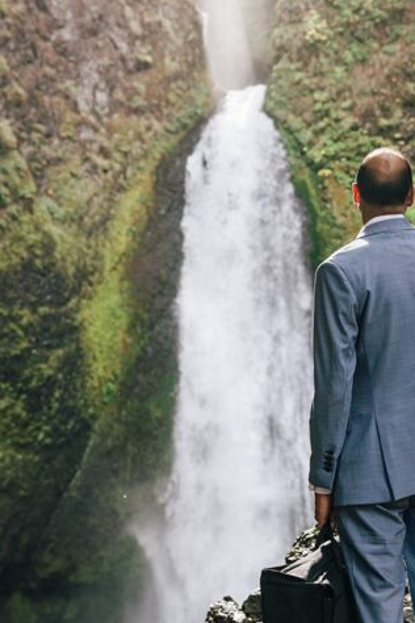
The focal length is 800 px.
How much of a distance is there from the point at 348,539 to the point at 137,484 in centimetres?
597

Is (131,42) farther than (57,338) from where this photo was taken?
Yes

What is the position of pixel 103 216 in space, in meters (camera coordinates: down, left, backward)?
(-1.09, 1.17, -9.26)

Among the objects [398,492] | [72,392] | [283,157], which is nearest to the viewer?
[398,492]

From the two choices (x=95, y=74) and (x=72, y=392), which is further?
(x=95, y=74)

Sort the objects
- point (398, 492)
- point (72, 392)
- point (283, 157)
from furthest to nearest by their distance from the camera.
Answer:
1. point (283, 157)
2. point (72, 392)
3. point (398, 492)

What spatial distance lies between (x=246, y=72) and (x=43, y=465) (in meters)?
9.11

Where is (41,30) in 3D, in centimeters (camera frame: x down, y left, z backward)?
(-334, 195, -965)

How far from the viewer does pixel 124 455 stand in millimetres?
8317

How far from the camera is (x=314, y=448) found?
2447 millimetres

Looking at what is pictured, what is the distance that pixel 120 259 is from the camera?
912 centimetres

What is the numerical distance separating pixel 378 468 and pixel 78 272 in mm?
6624

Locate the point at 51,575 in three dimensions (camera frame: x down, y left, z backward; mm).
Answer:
(2470, 1440, -7817)

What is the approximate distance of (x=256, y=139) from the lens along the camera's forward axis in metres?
10.4

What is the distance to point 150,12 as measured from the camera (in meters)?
11.3

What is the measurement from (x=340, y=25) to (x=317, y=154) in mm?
2125

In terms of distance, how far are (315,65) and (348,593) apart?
366 inches

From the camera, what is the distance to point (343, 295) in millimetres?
2458

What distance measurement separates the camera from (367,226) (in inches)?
101

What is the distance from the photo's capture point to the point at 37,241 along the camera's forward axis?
844cm

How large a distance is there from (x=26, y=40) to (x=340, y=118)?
3883mm

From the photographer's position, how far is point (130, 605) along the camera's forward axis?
7.90m

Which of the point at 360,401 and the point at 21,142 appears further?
the point at 21,142
